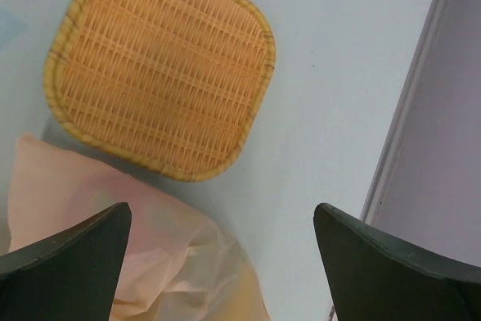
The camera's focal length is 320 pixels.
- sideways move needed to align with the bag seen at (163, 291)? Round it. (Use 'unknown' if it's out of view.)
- 0.04 meters to the left
